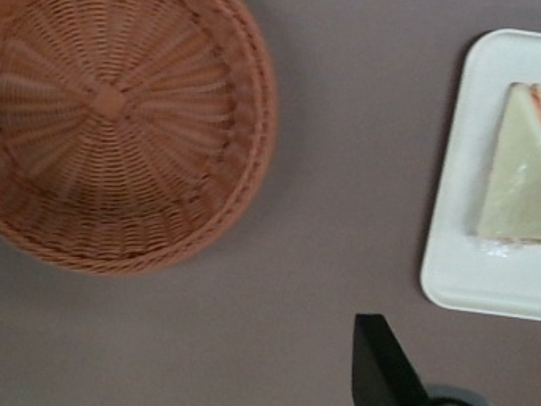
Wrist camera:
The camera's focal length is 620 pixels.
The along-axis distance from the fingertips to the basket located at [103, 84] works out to 39.6 centimetres.
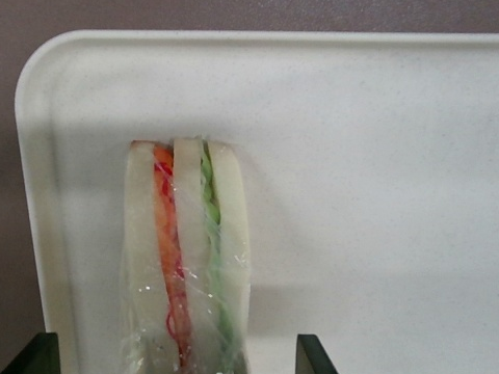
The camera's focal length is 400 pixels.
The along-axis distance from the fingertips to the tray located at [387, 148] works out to 3.2 centimetres.
